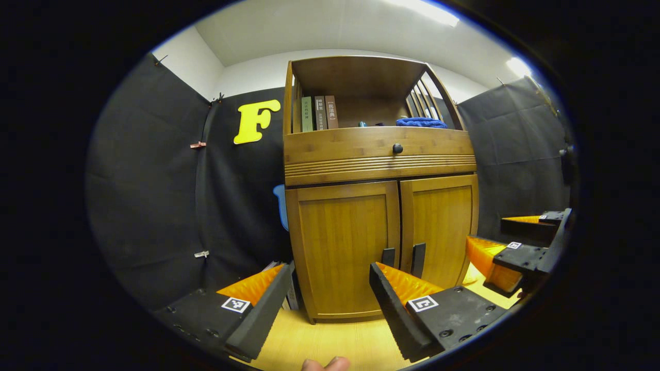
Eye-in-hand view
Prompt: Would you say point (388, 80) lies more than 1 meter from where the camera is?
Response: no

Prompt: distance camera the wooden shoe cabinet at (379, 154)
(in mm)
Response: Close to 384 millimeters.

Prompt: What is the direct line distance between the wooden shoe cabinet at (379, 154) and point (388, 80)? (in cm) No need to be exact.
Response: Best guess: 56 centimeters.

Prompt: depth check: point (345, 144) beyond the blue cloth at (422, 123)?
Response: no

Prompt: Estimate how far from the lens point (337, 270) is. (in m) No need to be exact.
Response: I'd say 0.40 meters.

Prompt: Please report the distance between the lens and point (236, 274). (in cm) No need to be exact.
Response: Roughly 79 centimeters.

